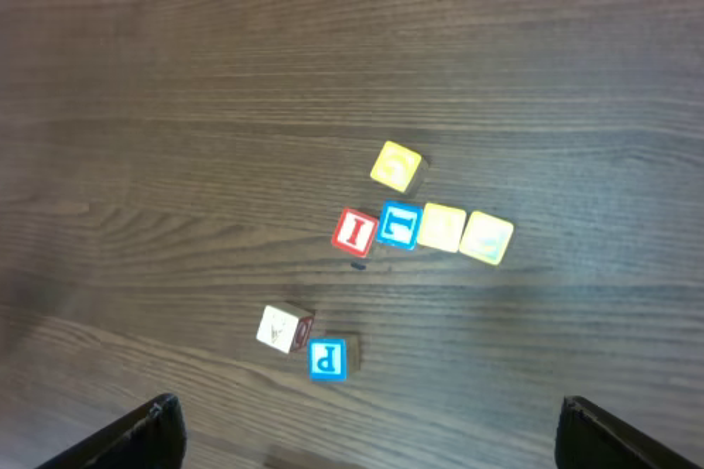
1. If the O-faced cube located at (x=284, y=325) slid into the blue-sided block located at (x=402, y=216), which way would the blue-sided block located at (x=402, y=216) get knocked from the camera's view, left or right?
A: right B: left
A
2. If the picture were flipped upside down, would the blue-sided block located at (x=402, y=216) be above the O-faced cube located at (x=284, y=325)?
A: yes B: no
B
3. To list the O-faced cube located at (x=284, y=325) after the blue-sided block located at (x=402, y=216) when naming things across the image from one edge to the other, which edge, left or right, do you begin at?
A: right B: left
A
